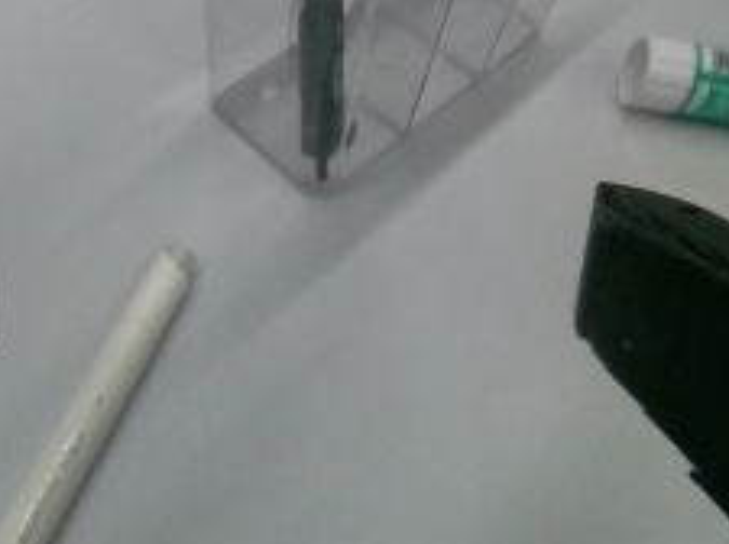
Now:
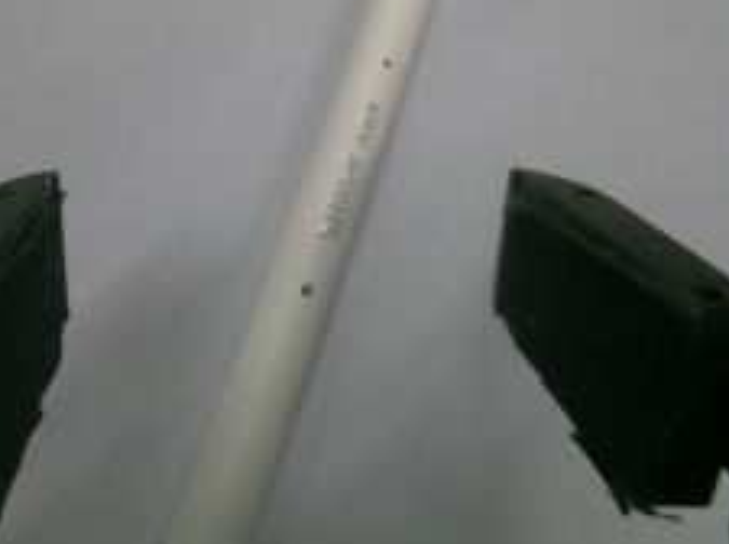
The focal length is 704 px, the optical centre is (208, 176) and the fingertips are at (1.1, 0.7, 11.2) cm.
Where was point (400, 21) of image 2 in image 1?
[118, 365]
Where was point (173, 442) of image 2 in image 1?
out of view
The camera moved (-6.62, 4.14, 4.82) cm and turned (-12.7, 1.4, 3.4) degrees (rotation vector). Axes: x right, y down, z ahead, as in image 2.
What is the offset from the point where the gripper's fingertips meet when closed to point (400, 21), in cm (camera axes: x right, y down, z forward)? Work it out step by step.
Match in image 1: (118, 365)
Lens distortion: small
Corrected for the turn = (118, 365) rotated by (12.7, -1.4, -3.4) degrees = (110, 210)
Disparity in x = 110 - 400 = -290 px
Pixels from centre = 110 - 208 = -98 px
Depth = (focal length · move right - pixels from centre · move ahead) / disparity = (704 · (-6.62) - (-98) · 4.82) / (-290) = (-4660.48 - (-472.36)) / (-290) = -4188.12 / (-290) = 14.4 cm
Right of the camera = (x - centre x) · depth / focal length = (400 - 208) · 14.4 / 704 = 3.9 cm
Down from the camera = (y - centre y) · depth / focal length = (21 - 176) · 14.4 / 704 = -3.2 cm
From the fingertips = (right, down, depth) - fingertips = (3.9, -3.2, 14.4) - (1.1, 0.7, 11.2) = (2.8, -3.9, 3.2) cm
Is that point where the fingertips would close? no
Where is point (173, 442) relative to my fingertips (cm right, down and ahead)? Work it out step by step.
Match in image 1: out of view, so can't triangulate
Depth ≈ 12.1 cm
Right of the camera = (x - centre x) · depth / focal length = (173 - 208) · 12.1 / 704 = -0.6 cm
Down from the camera = (y - centre y) · depth / focal length = (442 - 176) · 12.1 / 704 = 4.6 cm
From the fingertips = (right, down, depth) - fingertips = (-0.6, 4.6, 12.1) - (1.1, 0.7, 11.2) = (-1.7, 3.9, 0.9) cm
Is that point where the fingertips would close? no
